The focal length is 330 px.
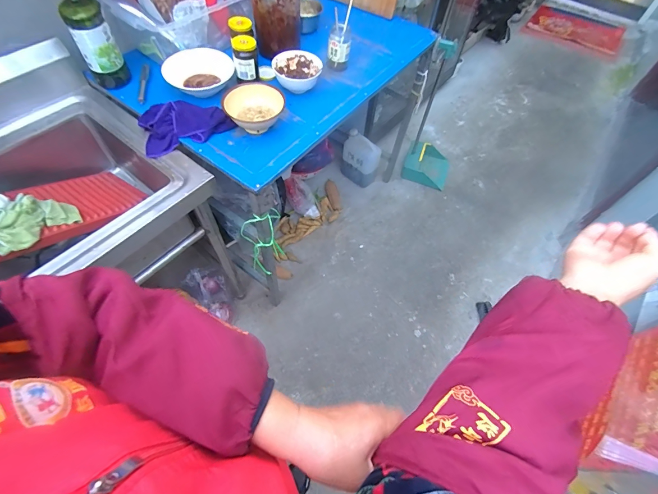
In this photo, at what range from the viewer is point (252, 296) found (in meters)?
1.445

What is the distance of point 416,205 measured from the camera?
174.5 cm

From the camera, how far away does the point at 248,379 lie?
26.2 centimetres

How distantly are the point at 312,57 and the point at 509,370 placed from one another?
0.992 m

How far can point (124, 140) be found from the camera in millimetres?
872

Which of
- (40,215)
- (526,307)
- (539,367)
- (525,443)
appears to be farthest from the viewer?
(40,215)

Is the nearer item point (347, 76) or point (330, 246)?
point (347, 76)

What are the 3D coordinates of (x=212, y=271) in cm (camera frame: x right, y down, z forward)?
(-48.7, 10.2, 137.2)

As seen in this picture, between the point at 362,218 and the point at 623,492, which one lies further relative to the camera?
the point at 362,218

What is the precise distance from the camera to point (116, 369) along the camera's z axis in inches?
9.53

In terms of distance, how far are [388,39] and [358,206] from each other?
2.501 ft

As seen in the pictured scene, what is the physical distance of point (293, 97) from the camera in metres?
0.953

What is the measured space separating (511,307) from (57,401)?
371mm

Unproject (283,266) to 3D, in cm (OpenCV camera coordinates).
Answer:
(-20.9, 8.8, 149.8)

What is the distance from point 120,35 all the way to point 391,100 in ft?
4.476

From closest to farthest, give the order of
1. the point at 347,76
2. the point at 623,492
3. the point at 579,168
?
1. the point at 623,492
2. the point at 347,76
3. the point at 579,168

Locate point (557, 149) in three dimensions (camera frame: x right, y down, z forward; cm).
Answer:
(140.8, -60.1, 202.6)

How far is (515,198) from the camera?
180.7 centimetres

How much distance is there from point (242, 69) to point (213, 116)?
0.183 meters

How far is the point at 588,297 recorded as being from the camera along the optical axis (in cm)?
31.2

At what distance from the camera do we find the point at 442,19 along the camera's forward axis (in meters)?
1.709

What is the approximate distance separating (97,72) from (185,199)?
0.467 m

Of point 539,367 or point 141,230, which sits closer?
point 539,367
